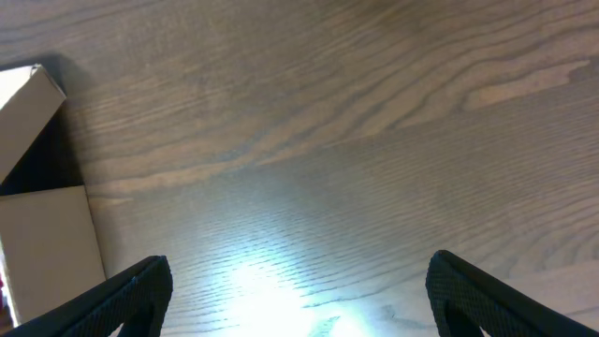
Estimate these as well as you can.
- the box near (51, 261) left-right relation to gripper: Left.
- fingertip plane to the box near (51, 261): 15 centimeters.
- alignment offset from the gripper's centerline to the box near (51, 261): Left by 23 centimeters, then down by 13 centimeters.
